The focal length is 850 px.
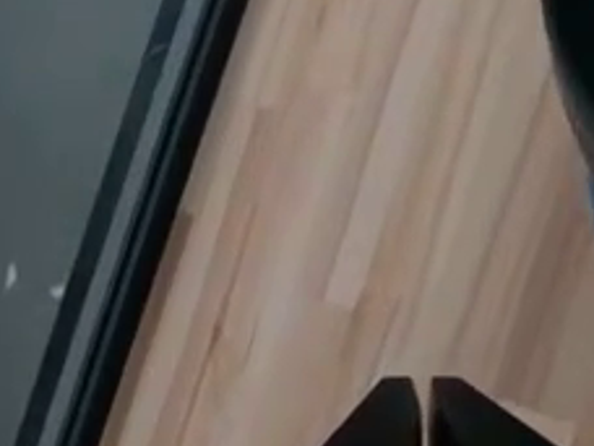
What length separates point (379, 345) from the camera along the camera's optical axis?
45.4 cm

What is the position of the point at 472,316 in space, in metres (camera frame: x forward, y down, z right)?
(0.428, 0.049, 0.091)

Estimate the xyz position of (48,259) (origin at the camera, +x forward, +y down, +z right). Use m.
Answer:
(1.883, 0.083, -0.540)

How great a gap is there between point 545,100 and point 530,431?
381mm

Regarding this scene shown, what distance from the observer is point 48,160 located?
1.970 m

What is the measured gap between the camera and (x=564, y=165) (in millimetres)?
423

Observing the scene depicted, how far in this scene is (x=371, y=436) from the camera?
0.276ft

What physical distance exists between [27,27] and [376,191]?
6.132 feet

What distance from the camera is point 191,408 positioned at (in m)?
0.510

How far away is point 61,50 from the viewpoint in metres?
2.054

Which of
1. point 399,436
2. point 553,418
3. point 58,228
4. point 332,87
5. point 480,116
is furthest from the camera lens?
point 58,228

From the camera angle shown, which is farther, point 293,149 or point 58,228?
point 58,228

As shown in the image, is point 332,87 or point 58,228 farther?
point 58,228

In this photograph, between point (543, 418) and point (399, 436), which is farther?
point (543, 418)

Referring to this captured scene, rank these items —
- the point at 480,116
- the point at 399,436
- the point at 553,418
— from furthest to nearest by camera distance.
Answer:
1. the point at 480,116
2. the point at 553,418
3. the point at 399,436

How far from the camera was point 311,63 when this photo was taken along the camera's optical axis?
20.94 inches

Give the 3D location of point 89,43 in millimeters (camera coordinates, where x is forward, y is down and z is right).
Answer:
(2004, -409, -471)

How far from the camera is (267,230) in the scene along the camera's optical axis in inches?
20.28

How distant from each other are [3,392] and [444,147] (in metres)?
1.614

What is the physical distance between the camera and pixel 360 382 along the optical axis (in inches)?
17.87

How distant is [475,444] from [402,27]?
1.457 feet

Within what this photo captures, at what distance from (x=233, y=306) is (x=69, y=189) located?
1469 mm

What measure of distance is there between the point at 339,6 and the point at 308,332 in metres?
0.203
